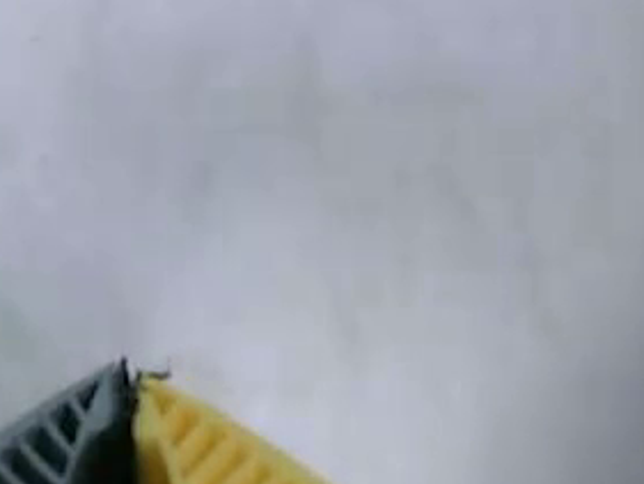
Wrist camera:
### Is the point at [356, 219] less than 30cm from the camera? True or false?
True

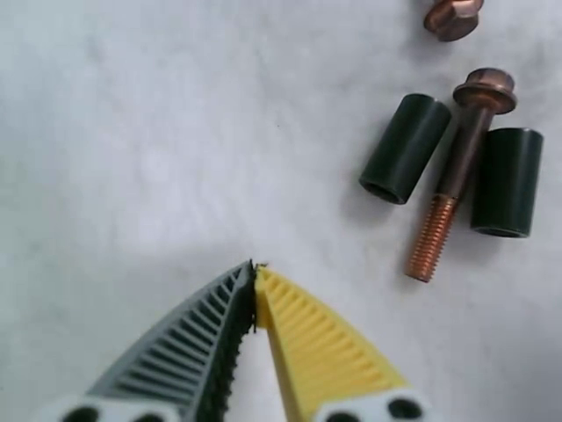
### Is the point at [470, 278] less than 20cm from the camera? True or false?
True

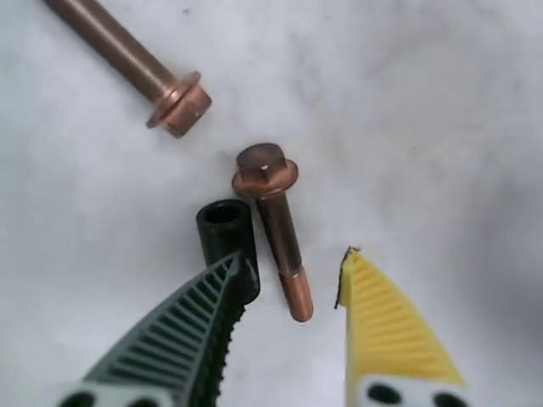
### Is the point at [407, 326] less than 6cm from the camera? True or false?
False

